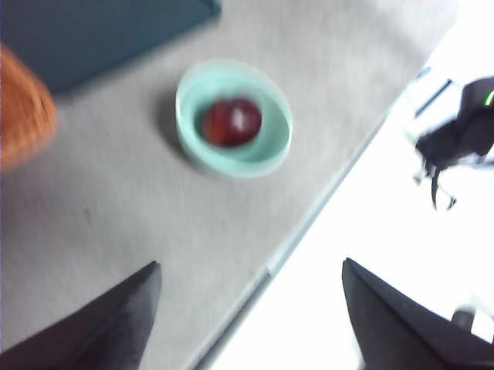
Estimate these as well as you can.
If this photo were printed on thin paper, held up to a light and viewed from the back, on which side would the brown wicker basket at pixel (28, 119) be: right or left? Right
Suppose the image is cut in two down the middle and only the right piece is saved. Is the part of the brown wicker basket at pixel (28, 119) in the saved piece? No
